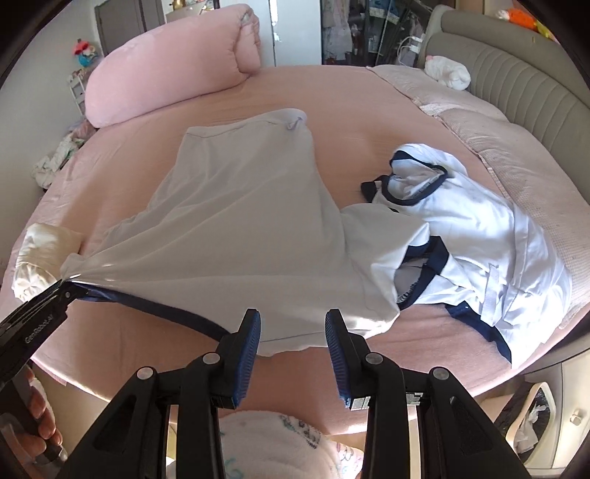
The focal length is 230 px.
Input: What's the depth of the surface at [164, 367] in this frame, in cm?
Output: around 18.5 centimetres
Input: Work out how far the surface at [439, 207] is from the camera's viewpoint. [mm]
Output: around 233 millimetres
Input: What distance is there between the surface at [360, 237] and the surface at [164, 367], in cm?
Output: around 23.7 centimetres
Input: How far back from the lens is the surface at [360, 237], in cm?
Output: around 20.8 centimetres
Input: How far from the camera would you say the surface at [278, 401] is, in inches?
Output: around 6.7 inches
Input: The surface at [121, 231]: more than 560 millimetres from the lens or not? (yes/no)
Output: no
